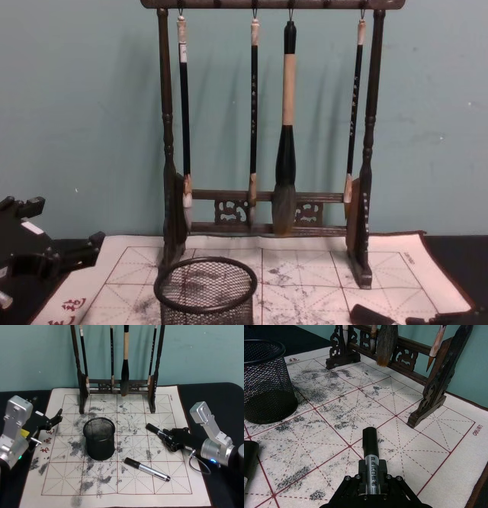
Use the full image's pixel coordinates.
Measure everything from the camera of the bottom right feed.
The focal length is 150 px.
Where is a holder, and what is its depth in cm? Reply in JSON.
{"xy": [266, 382], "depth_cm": 19.6}
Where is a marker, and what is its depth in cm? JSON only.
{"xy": [369, 451], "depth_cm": 16.9}
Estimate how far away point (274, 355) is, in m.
0.19
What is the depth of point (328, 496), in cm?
15.9
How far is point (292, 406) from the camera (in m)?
0.25
